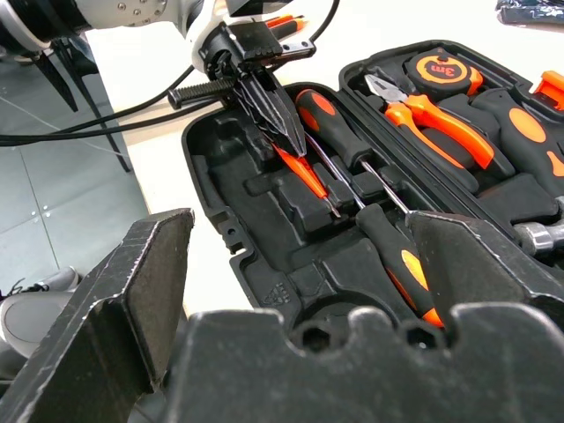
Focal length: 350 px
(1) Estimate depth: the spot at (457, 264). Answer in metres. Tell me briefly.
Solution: The spot at (457, 264) lies at roughly 0.078 m from the camera.
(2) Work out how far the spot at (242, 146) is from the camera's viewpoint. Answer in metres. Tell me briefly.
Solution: In this image, the depth of the spot at (242, 146) is roughly 0.293 m.
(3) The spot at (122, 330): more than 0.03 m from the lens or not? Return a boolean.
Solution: true
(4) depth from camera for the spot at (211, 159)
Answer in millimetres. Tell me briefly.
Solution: Along the camera's viewing axis, the spot at (211, 159) is 284 mm out.
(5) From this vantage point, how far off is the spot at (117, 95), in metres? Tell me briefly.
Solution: The range from the camera to the spot at (117, 95) is 0.361 m.
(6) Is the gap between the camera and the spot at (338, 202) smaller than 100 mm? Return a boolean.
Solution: false
